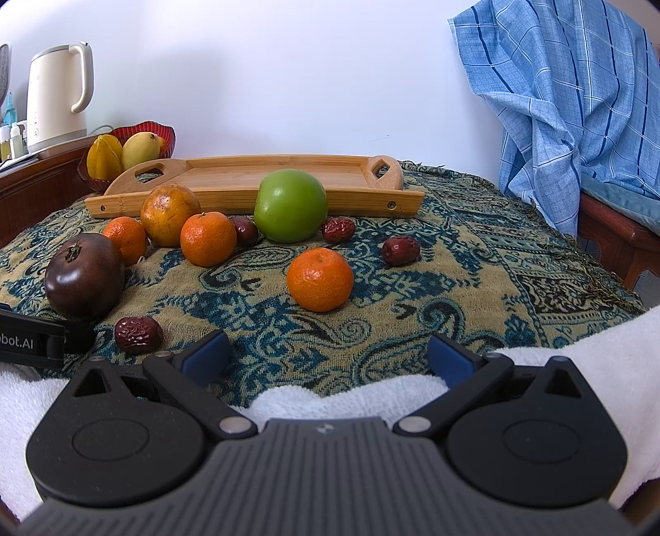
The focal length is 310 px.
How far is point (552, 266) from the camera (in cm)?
22.6
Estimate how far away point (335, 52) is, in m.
0.587
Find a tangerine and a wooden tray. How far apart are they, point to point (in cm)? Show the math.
Tangerine: pixel (319, 276), depth ≈ 16.2 cm
Wooden tray: pixel (234, 196), depth ≈ 27.8 cm
Gap across the image ≈ 10.9 cm
Depth gap = 27.8 - 16.2 = 11.6 cm
Distance = sqrt(gap across the image^2 + depth gap^2) = sqrt(10.9^2 + 11.6^2) = 15.9 cm
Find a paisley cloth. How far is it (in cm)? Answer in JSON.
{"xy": [493, 280], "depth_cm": 19.8}
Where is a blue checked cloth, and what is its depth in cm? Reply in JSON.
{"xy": [546, 97], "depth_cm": 40.8}
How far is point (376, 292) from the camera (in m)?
0.185
